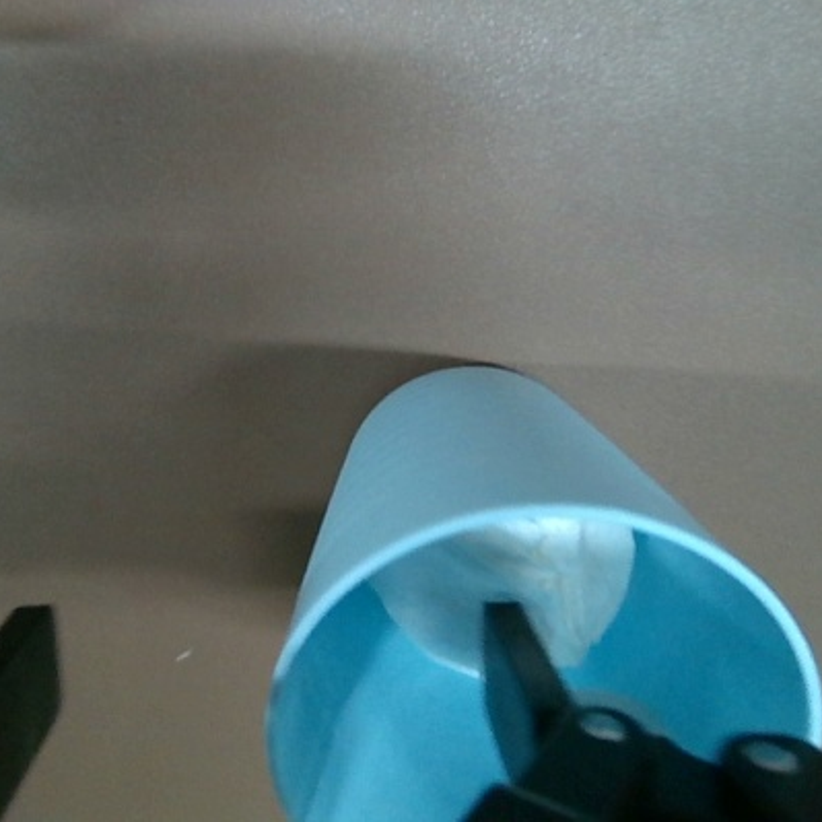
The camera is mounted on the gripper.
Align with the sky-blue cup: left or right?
Right.

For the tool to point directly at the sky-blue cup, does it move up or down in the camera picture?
Down.

